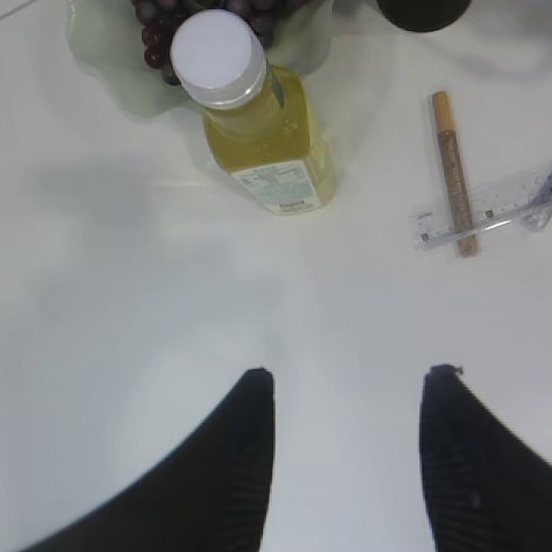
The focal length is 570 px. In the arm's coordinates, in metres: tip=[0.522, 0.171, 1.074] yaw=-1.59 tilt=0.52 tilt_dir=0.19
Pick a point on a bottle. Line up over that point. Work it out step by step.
Bottle: at (262, 133)
Where the gripper would land: (391, 359)
Gap right in the image ≈ -0.062 m
Gap up in the image ≈ 0.122 m
Image right, in the arm's axes = (cos(yaw), sin(yaw)) = (cos(-1.59), sin(-1.59)) = (-0.019, -1.000)
Image up, in the arm's axes = (-sin(yaw), cos(yaw)) = (1.000, -0.019)
Move = gap right * image right + gap up * image up = -0.062 * (-0.019, -1.000) + 0.122 * (1.000, -0.019) = (0.123, 0.060) m
Target = tip + move = (0.522, 0.171) + (0.123, 0.060) = (0.645, 0.231) m
Distance to move = sqrt(0.123^2 + 0.060^2) = 0.137 m
Already lined up (within 0.02 m)? 0.137 >= 0.02, so no
